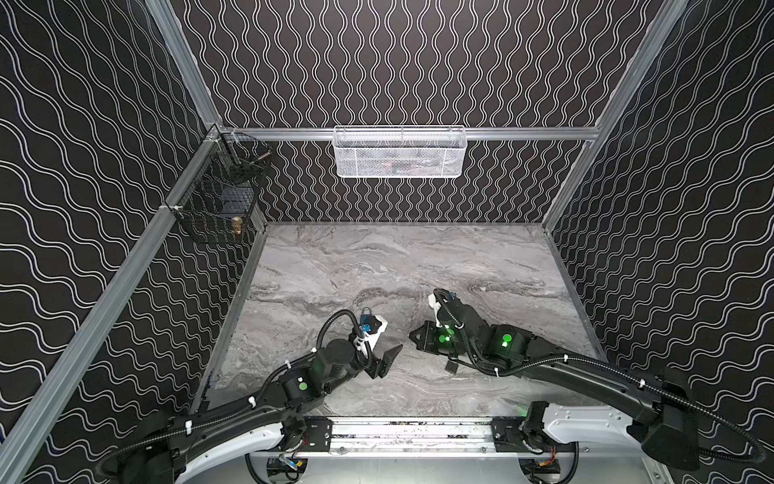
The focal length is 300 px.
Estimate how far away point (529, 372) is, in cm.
50.0
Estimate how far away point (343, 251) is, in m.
1.134
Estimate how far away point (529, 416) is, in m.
0.682
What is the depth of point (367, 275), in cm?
106.9
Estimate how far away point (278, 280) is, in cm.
105.3
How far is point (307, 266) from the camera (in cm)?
109.4
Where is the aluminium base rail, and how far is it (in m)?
(417, 437), 0.769 m
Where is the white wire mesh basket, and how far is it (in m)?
(379, 147), 0.605 m
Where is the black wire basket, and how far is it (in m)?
(225, 179), 1.012 m
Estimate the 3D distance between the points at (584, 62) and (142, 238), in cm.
117.6
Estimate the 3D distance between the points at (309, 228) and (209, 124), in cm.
46.9
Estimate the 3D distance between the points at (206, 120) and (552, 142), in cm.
108.6
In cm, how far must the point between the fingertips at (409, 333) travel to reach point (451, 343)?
15.2
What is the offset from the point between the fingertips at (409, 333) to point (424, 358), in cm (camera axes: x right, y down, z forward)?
5.2, 10.8, 13.6
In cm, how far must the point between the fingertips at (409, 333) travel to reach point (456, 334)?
20.8
